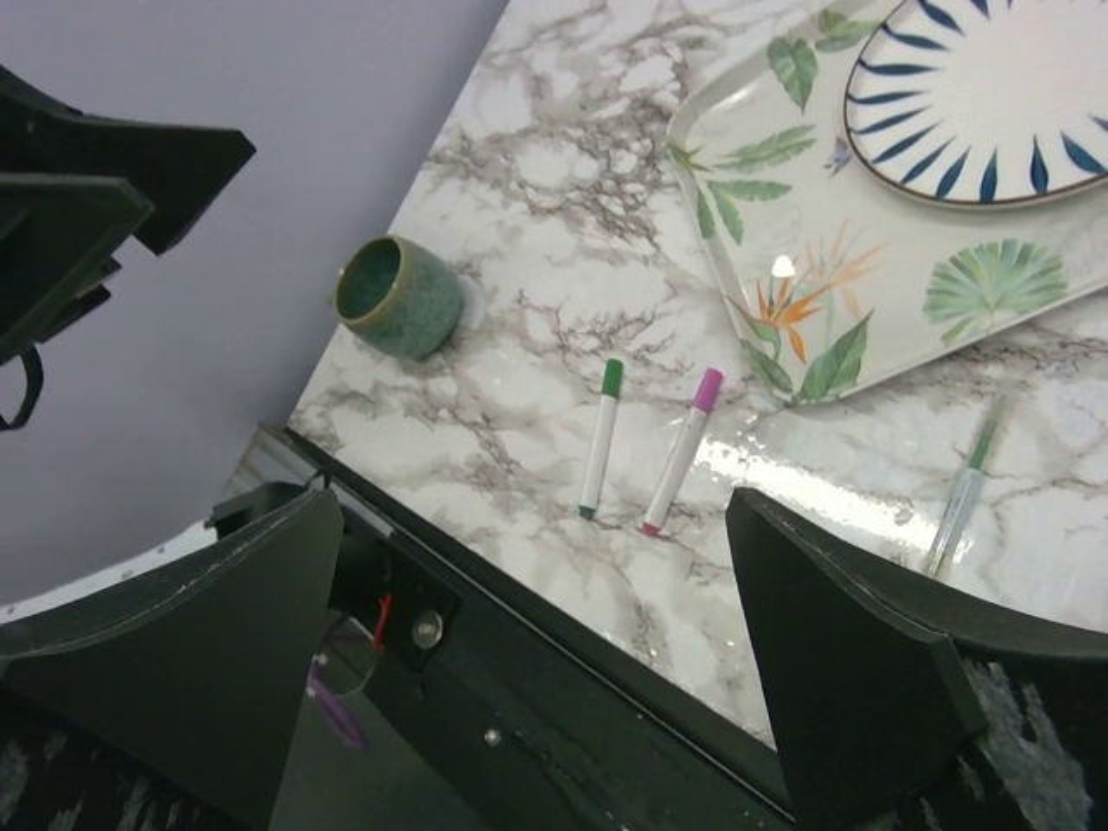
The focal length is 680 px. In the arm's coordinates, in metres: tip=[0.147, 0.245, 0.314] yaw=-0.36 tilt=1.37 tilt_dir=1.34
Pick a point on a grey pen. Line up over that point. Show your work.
Grey pen: pixel (966, 485)
Spot straight below the gripper: (849, 653)
Offset right in the picture ≈ 0.078 m
Offset up in the picture ≈ 0.081 m
Picture right, in the arm's axes = (cos(yaw), sin(yaw)) = (cos(-0.36), sin(-0.36)) = (0.936, -0.352)
Picture up, in the arm's axes = (-sin(yaw), cos(yaw)) = (0.352, 0.936)
Move = offset right × picture right + offset up × picture up = 0.078 × (0.936, -0.352) + 0.081 × (0.352, 0.936) = (0.102, 0.048) m
New position = tip + move = (0.147, 0.245) + (0.102, 0.048) = (0.249, 0.293) m
Distance to move = √(0.102² + 0.048²) = 0.113 m
Lined up to begin with (within 0.02 m)? 0.113 ≥ 0.02, so no
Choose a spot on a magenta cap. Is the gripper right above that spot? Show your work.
Magenta cap: pixel (714, 380)
Spot straight below the gripper: (849, 653)
Offset right in the picture ≈ -0.054 m
Offset up in the picture ≈ 0.185 m
Picture right, in the arm's axes = (cos(yaw), sin(yaw)) = (cos(-0.36), sin(-0.36)) = (0.936, -0.352)
Picture up, in the arm's axes = (-sin(yaw), cos(yaw)) = (0.352, 0.936)
Move = offset right × picture right + offset up × picture up = -0.054 × (0.936, -0.352) + 0.185 × (0.352, 0.936) = (0.015, 0.192) m
New position = tip + move = (0.147, 0.245) + (0.015, 0.192) = (0.162, 0.437) m
Distance to move = √(0.015² + 0.192²) = 0.193 m
Lined up (within 0.02 m)? 0.193 ≥ 0.02, so no
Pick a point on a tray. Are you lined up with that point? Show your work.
Tray: pixel (856, 281)
Spot straight below the gripper: (849, 653)
Offset right in the picture ≈ 0.050 m
Offset up in the picture ≈ 0.225 m
Picture right, in the arm's axes = (cos(yaw), sin(yaw)) = (cos(-0.36), sin(-0.36)) = (0.936, -0.352)
Picture up, in the arm's axes = (-sin(yaw), cos(yaw)) = (0.352, 0.936)
Move = offset right × picture right + offset up × picture up = 0.050 × (0.936, -0.352) + 0.225 × (0.352, 0.936) = (0.126, 0.193) m
New position = tip + move = (0.147, 0.245) + (0.126, 0.193) = (0.273, 0.438) m
Distance to move = √(0.126² + 0.193²) = 0.230 m
Lined up (within 0.02 m)? 0.230 ≥ 0.02, so no
